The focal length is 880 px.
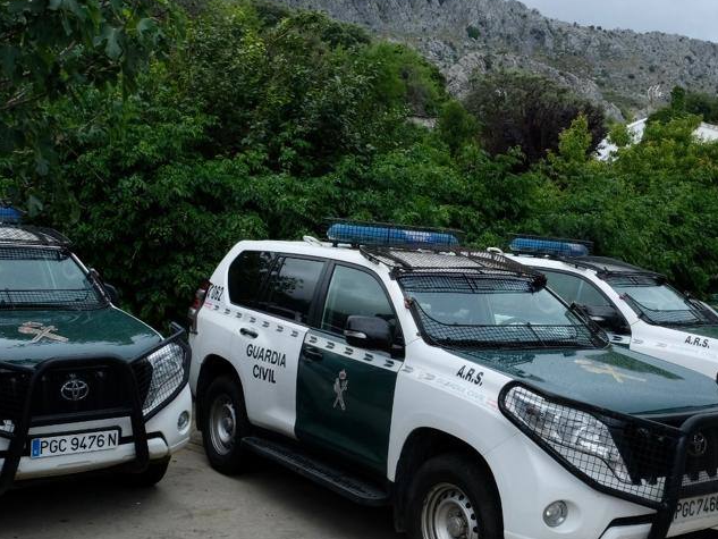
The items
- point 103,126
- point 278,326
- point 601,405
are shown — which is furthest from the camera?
point 103,126

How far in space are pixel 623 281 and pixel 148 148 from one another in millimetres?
5392

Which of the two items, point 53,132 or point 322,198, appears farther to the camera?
point 322,198

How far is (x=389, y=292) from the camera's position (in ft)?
18.8

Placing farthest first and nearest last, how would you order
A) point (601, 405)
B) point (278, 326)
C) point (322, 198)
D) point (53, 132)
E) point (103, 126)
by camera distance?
point (322, 198), point (103, 126), point (278, 326), point (53, 132), point (601, 405)

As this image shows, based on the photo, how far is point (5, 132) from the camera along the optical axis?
4719 mm

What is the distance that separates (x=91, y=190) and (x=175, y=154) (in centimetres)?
104

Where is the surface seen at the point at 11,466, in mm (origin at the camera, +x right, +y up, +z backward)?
(-2033, -1156, -5138)

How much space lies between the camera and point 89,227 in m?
9.95

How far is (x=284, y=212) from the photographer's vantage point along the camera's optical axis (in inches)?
404

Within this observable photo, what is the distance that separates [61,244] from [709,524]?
521 centimetres

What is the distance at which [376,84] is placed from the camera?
15.6 m

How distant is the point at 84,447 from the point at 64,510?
2.89 ft

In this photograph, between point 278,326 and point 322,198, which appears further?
point 322,198

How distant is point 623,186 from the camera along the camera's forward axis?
1687 cm

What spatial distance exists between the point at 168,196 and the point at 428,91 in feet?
184

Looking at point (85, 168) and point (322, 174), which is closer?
point (85, 168)

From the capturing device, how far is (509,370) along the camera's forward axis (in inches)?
192

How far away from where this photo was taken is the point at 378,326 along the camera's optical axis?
17.7 ft

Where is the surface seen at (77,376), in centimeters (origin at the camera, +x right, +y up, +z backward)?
(-174, -66, -543)

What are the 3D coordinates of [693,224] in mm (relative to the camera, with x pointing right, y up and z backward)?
(6227, 844, -16390)

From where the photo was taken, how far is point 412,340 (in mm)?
5343

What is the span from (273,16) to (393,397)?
251 feet
